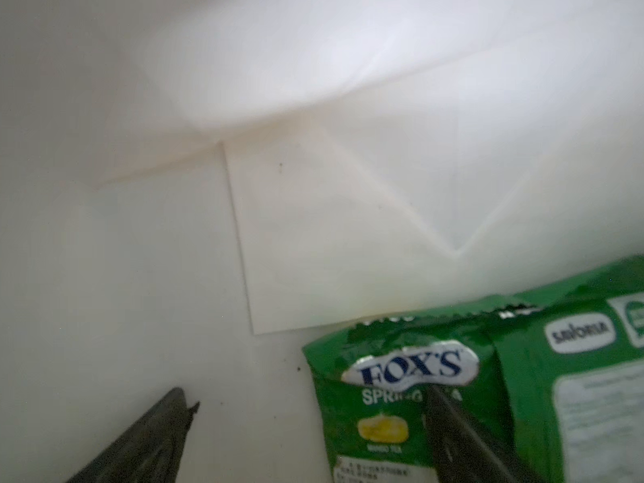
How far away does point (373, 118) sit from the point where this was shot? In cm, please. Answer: about 8.3 centimeters
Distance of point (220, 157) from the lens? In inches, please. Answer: about 3.2 inches
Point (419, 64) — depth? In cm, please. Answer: about 8.1 centimeters
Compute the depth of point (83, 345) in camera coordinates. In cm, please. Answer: about 8.8 centimeters
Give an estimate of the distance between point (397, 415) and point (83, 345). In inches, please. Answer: about 4.3 inches
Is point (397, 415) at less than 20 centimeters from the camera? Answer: yes
